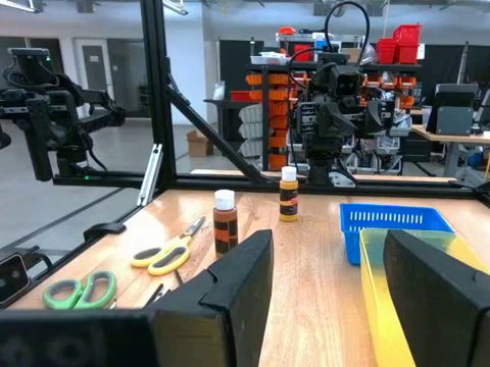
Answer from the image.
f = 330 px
Q: If a cursor that belongs on the green scissors sat on the white cap near (225, 195) instead, which way would it be off, left or right?
A: Right.
Q: Is it untrue that the white cap near (225, 195) is not left of the green scissors?
A: No.
